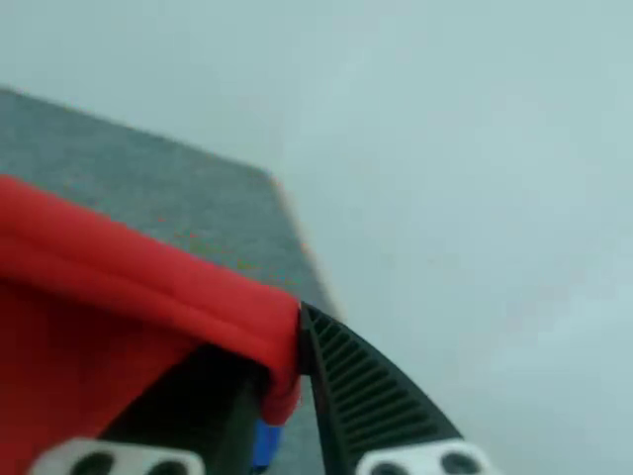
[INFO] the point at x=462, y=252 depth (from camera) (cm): 57
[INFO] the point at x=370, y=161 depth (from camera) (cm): 65
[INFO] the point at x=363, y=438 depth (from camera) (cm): 8
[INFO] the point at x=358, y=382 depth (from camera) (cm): 10
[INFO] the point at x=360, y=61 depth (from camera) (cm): 66
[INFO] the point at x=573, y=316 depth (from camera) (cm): 49
